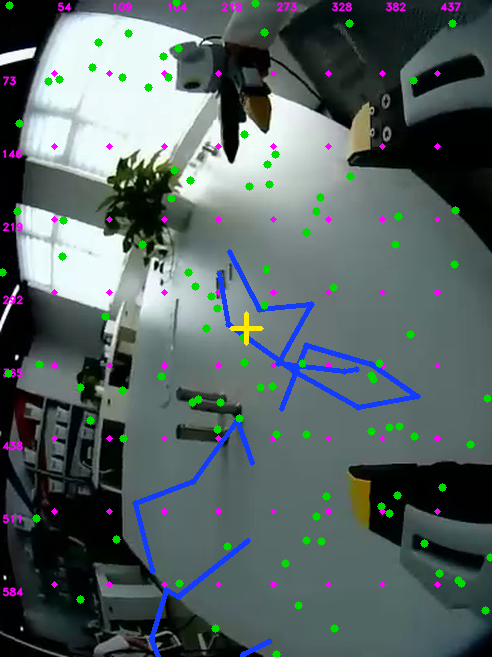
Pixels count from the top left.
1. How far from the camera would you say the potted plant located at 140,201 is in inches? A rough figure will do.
About 30 inches
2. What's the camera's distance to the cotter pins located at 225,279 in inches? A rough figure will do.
About 17 inches
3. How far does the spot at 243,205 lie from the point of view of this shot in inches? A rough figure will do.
About 18 inches
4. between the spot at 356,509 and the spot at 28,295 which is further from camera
The spot at 28,295
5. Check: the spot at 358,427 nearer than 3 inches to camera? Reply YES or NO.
NO
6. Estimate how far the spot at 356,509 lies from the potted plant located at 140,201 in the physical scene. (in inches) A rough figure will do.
About 37 inches
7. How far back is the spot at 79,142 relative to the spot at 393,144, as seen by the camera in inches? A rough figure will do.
About 65 inches
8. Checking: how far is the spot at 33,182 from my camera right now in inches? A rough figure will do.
About 72 inches
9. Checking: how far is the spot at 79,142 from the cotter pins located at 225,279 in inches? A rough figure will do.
About 106 inches
